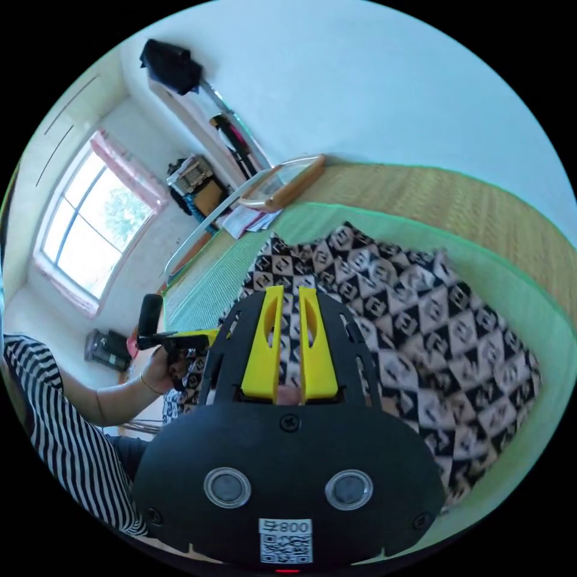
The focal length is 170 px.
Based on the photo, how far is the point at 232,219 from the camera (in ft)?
2.924

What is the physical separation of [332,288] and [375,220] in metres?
0.225

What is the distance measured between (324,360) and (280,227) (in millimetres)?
596

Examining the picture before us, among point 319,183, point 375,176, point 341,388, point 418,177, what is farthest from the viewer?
point 319,183

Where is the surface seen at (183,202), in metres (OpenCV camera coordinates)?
(-1.941, -1.653, 2.408)

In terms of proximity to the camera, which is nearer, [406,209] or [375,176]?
[406,209]

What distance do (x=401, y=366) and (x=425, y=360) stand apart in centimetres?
3.7

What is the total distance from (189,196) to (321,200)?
252.0 centimetres

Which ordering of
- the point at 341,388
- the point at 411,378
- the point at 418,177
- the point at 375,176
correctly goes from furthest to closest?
the point at 375,176 > the point at 418,177 > the point at 411,378 > the point at 341,388

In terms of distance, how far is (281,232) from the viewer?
0.575 metres

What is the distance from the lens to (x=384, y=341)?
23.4cm

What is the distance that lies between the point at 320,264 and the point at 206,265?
64.5 cm

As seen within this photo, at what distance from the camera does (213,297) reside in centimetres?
59.9

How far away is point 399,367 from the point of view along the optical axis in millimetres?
204

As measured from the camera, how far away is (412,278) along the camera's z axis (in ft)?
0.827

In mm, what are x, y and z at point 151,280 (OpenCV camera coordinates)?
(-3174, -326, 3060)

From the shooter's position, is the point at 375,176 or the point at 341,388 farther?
the point at 375,176

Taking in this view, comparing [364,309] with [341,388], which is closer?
[341,388]

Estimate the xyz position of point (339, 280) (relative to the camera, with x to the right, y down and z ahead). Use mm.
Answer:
(97, -29, 337)

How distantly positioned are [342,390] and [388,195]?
538mm

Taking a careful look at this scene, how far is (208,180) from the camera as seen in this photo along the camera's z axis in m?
2.064

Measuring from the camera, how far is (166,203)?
2.443 m

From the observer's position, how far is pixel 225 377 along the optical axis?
0.063 metres
